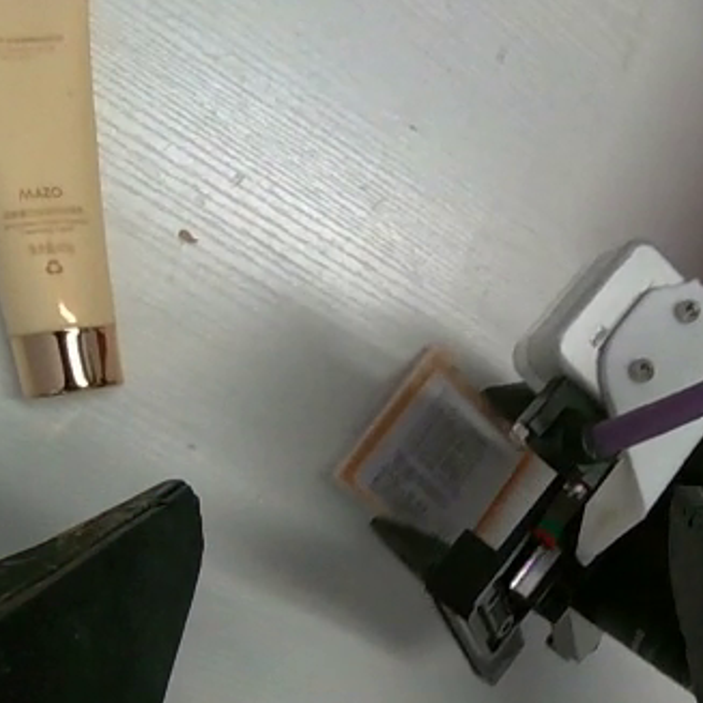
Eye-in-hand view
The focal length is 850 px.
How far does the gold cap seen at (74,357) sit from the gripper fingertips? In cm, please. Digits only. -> 17.9
